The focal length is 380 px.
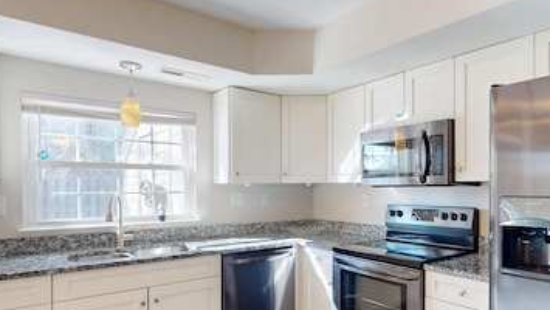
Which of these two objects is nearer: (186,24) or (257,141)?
(186,24)

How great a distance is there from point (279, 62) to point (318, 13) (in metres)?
0.48

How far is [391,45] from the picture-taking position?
7.42 ft

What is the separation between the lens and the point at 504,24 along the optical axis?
187cm

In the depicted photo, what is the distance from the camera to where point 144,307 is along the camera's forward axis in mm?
2530

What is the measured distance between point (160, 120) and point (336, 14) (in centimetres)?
167

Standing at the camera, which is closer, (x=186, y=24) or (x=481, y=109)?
(x=481, y=109)

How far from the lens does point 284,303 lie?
303 centimetres

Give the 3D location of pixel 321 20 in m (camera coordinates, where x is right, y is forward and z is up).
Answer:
(0.35, 2.74, 0.92)

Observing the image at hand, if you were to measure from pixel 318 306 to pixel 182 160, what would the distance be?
5.56 ft

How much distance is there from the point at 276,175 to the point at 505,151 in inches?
87.4

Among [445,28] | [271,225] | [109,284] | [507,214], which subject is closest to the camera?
[507,214]

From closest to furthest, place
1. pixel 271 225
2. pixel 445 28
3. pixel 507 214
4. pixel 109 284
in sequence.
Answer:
pixel 507 214 → pixel 445 28 → pixel 109 284 → pixel 271 225

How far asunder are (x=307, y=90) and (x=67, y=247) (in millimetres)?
2159

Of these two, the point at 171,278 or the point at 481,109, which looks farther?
the point at 171,278

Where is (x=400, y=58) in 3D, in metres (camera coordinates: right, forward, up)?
(0.84, 2.45, 0.63)

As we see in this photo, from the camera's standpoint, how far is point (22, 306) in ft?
7.22

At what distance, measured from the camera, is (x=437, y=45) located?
2.20 meters

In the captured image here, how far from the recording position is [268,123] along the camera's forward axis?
3.50 meters

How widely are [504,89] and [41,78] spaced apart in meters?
2.89

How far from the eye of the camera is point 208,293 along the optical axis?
2758 mm

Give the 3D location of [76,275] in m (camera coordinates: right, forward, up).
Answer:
(-1.10, 2.35, -0.70)

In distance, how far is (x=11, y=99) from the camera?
2.85 m
